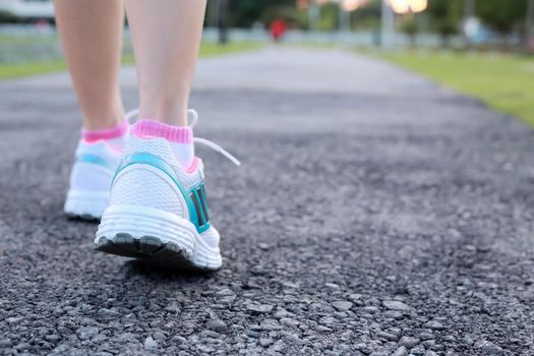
I'd like the distance from the camera to the white shoelace at <196, 139>. Roughly is fine. -> It's 1145 mm away.
Find the distance between the rubber outsole at <149, 251> and the camera. Roughly is fine. -> Approximately 1033 mm.
If I'm looking through this camera, how far away is the sneaker sole at <153, 238>? Roughly is fine. -> It's about 1022 mm away.
